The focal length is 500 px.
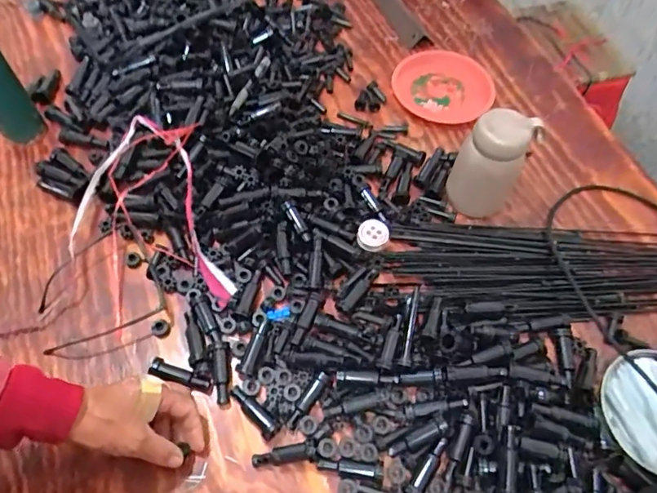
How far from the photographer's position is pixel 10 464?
50.5 cm

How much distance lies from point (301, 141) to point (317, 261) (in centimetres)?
18.8

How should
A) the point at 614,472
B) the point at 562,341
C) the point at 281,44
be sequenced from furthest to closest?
the point at 281,44 → the point at 562,341 → the point at 614,472

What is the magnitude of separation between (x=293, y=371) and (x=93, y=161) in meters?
0.431

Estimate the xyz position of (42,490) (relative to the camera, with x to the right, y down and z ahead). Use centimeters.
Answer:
(-28.6, 24.4, 50.1)

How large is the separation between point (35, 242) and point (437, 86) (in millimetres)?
650

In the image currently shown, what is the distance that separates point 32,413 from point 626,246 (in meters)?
0.713

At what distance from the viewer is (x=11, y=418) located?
1.330ft

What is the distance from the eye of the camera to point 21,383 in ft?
1.371

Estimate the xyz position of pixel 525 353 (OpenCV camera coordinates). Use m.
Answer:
(0.226, 0.123, 0.575)

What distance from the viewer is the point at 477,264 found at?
0.641 meters

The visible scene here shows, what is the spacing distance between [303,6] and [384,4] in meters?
0.165

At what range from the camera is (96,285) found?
62.2 cm

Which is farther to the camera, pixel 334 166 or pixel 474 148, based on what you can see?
pixel 334 166

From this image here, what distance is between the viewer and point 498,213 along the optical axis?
2.269ft

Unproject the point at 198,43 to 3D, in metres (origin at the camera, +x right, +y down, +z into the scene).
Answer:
(-0.201, -0.315, 0.779)

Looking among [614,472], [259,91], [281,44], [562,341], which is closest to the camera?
[614,472]

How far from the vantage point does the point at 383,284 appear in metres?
0.625

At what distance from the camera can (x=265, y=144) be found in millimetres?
692

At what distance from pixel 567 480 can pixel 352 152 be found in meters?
0.483

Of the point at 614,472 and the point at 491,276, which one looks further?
the point at 491,276

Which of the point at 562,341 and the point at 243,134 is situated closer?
the point at 562,341

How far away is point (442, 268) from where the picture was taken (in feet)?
2.088
